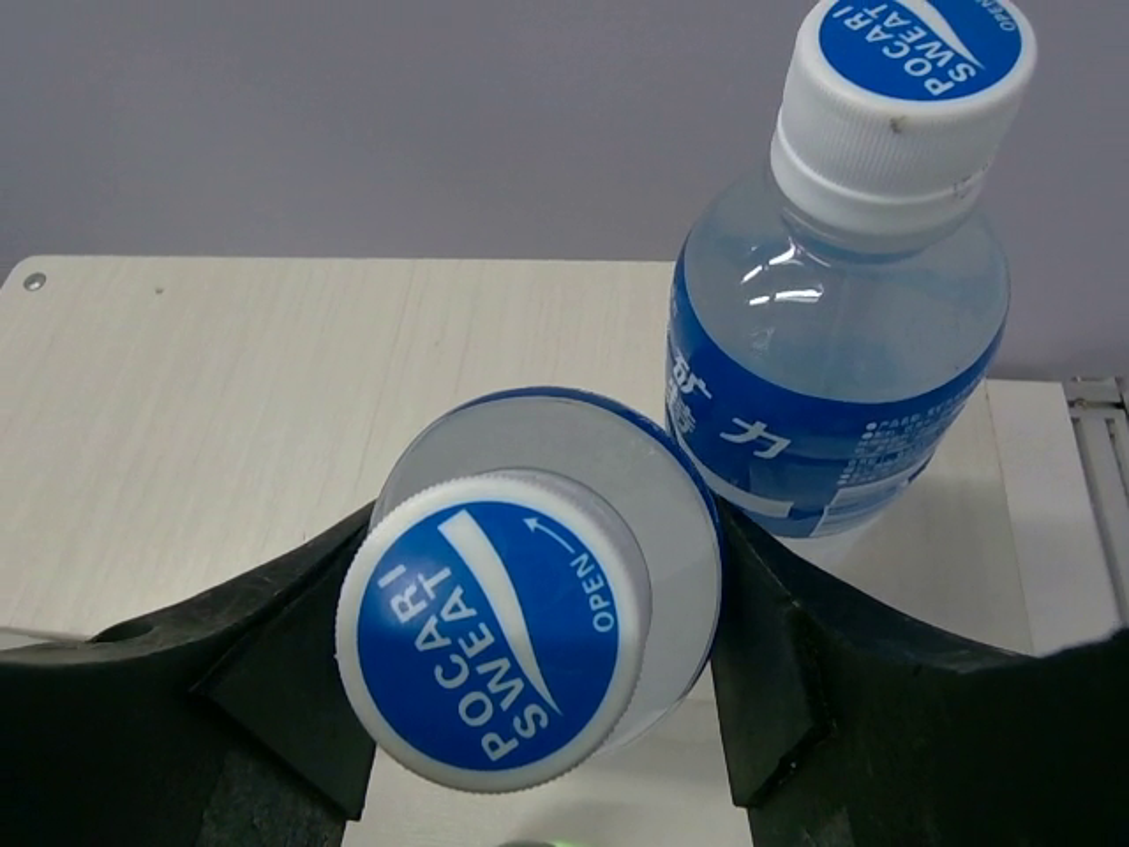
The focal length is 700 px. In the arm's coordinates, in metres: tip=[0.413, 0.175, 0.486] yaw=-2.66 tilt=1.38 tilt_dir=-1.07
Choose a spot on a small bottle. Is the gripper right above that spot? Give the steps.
Small bottle: pixel (840, 295)
Spot straight below the gripper: (553, 506)
Gap right in the image: about 0.057 m
Gap up in the image: about 0.022 m
Image right, in the arm's axes = (cos(yaw), sin(yaw)) = (cos(-2.66), sin(-2.66)) = (-0.886, -0.463)
Image up, in the arm's axes = (-sin(yaw), cos(yaw)) = (0.463, -0.886)
Move = gap right * image right + gap up * image up = 0.057 * (-0.886, -0.463) + 0.022 * (0.463, -0.886) = (-0.040, -0.046) m
Goal = tip + move = (0.413, 0.175) + (-0.040, -0.046) = (0.373, 0.129) m
Length of the move = sqrt((-0.040)^2 + (-0.046)^2) = 0.061 m
Lined up (within 0.02 m)? 0.061 >= 0.02, so no
